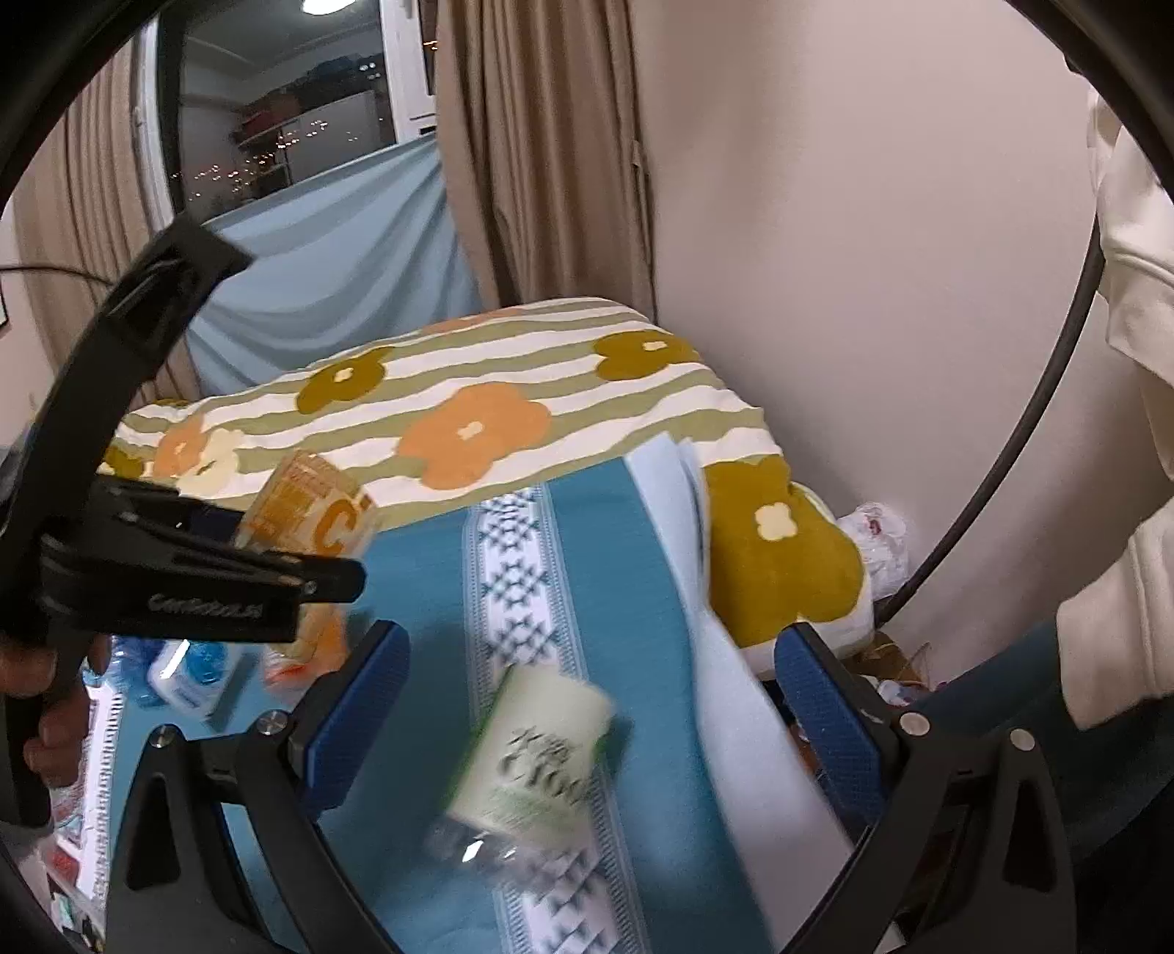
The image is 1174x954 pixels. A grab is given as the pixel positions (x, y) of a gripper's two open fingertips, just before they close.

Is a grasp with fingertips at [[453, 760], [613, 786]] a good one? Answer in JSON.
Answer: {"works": true}

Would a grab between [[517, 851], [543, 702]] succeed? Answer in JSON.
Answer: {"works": false, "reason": "finger_hits_object"}

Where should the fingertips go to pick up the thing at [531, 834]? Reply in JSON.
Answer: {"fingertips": [[464, 740], [615, 787]]}

